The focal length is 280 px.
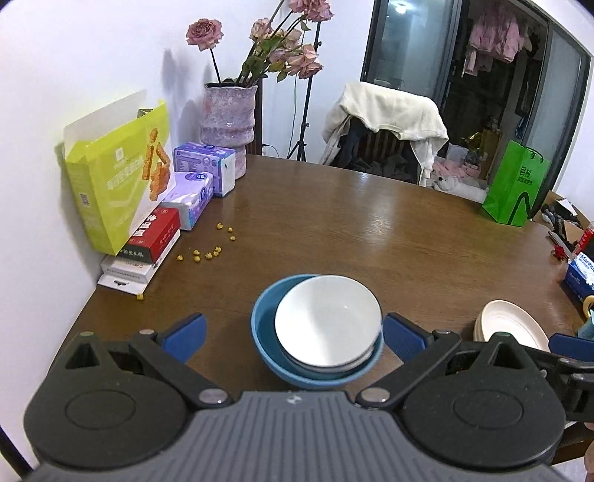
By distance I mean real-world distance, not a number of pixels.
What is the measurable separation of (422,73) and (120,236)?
2307 millimetres

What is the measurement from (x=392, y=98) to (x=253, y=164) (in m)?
1.00

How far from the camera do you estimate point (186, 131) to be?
61.9 centimetres

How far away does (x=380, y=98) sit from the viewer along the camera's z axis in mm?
1284

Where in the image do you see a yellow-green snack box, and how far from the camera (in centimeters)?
(115, 193), 31.9 centimeters

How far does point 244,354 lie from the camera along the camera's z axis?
0.33 meters

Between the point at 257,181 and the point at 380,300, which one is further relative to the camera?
the point at 257,181

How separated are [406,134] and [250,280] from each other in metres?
1.35

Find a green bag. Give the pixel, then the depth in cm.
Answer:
[516, 185], 67.3 cm

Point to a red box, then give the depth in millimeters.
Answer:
(154,235), 395 millimeters

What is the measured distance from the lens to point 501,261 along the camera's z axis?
1.883 ft

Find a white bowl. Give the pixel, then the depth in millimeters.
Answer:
(329, 321), 315 millimeters

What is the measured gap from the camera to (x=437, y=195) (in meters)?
0.80

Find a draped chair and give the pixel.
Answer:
(386, 126)

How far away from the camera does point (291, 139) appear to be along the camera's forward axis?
182.1cm

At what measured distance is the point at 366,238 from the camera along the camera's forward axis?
1.845ft

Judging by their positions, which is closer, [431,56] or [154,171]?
[154,171]

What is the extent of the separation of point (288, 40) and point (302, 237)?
45.6 cm

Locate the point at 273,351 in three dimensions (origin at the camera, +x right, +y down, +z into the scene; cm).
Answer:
(-2.4, 11.5, 29.3)

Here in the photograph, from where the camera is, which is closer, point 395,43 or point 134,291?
point 134,291

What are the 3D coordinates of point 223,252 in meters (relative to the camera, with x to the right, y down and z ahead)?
(-0.126, 0.009, 0.475)

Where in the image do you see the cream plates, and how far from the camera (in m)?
(512, 326), 0.383 m

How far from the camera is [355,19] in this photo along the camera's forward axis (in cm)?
140.8
